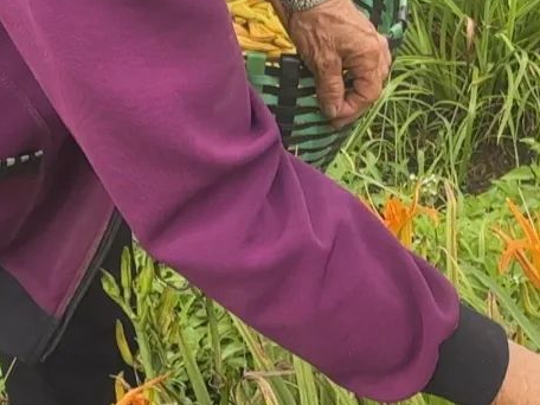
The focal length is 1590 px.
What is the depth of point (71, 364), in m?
1.872
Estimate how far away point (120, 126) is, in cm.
119.2
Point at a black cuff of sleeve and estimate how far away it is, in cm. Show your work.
Position in the image: (471, 362)
Edge pixels: (460, 404), (484, 316)
Span in the image = sqrt((484 - 460)^2 + (404 - 316)^2) = 91 px
True span: about 8.0 cm
Distance from the camera = focal length * true span / span in the image = 1590 * 8.0 / 91 = 139.8 cm
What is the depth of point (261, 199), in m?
1.254
